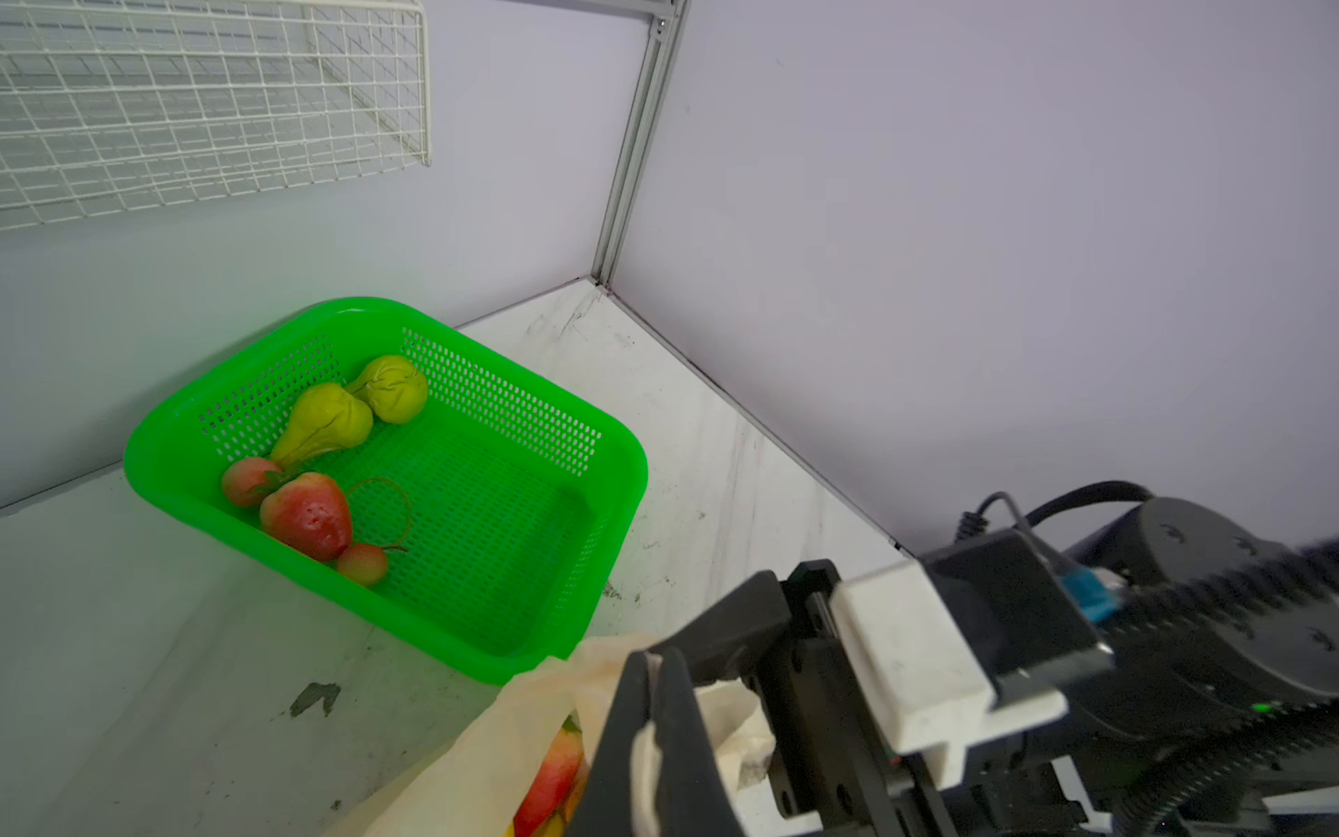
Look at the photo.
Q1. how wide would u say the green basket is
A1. roughly 26.5 cm

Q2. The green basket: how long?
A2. roughly 37.5 cm

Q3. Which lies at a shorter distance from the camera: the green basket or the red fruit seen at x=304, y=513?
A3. the red fruit

